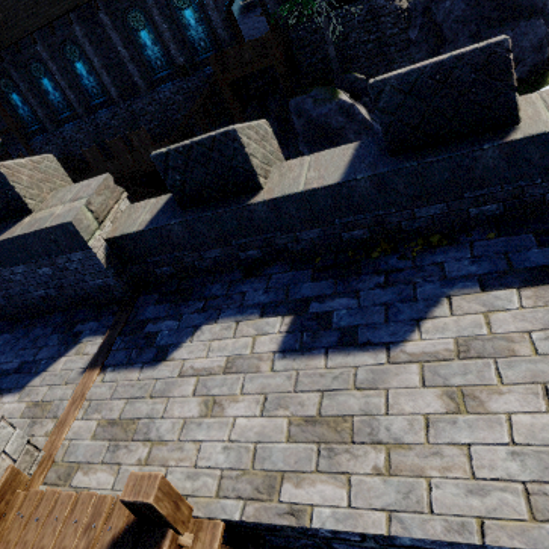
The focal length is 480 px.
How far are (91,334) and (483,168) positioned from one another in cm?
584

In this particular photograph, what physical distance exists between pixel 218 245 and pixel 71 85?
1075 inches

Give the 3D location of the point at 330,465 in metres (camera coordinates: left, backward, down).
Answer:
(-0.45, -4.54, 1.66)

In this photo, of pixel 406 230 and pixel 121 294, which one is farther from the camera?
pixel 121 294

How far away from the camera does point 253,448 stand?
4948 mm

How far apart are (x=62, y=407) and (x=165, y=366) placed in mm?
1565

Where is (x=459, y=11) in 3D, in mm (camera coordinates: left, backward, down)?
(-7633, -20749, -11153)

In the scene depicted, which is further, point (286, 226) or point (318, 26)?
point (318, 26)

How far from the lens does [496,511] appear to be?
3.87 metres

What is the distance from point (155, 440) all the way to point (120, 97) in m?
27.5

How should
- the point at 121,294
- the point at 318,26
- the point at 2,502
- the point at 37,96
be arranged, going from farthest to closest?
the point at 37,96
the point at 318,26
the point at 121,294
the point at 2,502

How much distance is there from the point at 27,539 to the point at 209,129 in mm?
24065

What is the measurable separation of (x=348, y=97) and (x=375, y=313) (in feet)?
61.7

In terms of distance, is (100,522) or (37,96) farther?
(37,96)

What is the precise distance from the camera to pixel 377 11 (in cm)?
2303

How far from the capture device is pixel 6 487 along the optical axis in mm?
5228

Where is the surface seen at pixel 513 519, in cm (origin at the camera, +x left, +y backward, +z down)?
(-163, -383, 169)

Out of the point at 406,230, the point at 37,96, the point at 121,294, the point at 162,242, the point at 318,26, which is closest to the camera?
the point at 406,230

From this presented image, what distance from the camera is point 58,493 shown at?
5.14 metres

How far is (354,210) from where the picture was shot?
6.21 m

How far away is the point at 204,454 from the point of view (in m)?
5.05

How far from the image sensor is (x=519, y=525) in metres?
3.78

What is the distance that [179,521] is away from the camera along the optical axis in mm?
4434
